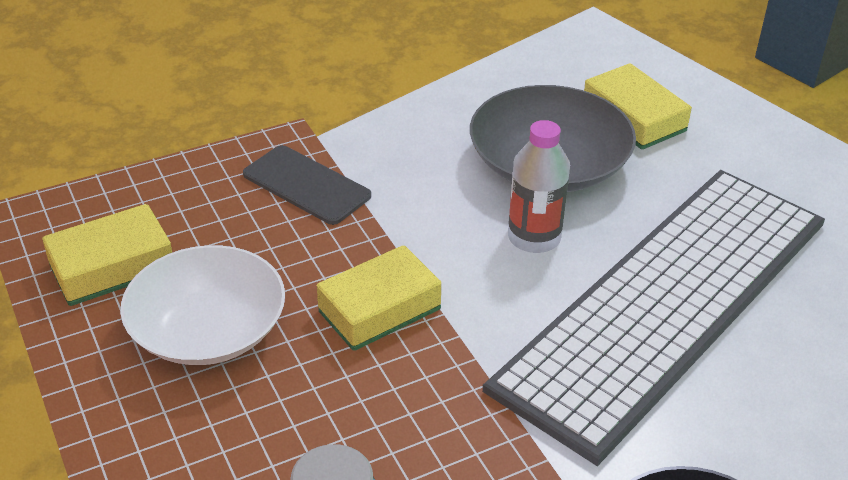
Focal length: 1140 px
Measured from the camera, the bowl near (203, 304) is 3.8 feet away.
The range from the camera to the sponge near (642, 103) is 4.5 feet.
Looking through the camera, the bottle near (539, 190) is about 3.8 feet away.
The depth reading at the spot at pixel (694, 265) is 3.9 feet.
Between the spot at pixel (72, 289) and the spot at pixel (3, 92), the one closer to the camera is the spot at pixel (72, 289).
